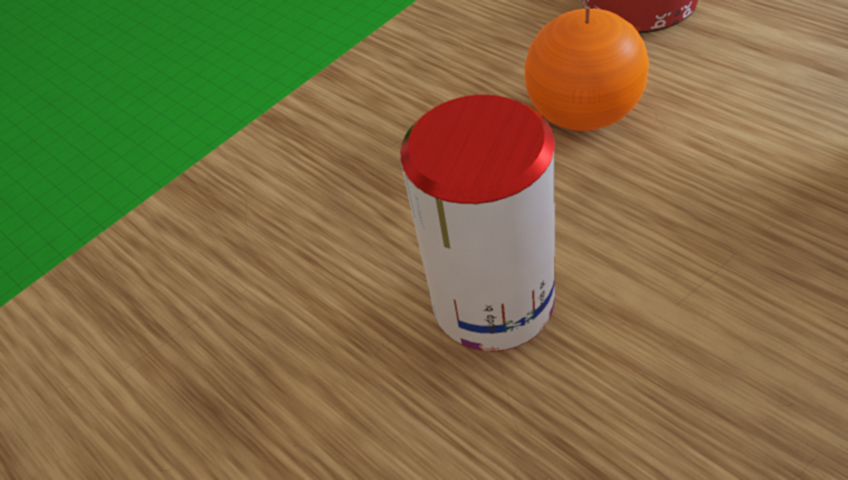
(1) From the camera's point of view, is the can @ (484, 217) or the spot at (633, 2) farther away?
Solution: The spot at (633, 2) is further.
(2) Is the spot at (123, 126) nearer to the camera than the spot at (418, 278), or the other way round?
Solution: I'd say the spot at (418, 278).
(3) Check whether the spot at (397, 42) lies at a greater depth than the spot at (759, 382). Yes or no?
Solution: yes
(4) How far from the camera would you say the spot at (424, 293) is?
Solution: Somewhere near 41.8 centimeters.
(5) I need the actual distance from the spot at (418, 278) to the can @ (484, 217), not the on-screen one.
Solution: approx 12.9 centimeters
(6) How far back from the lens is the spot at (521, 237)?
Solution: Around 31.9 centimeters.
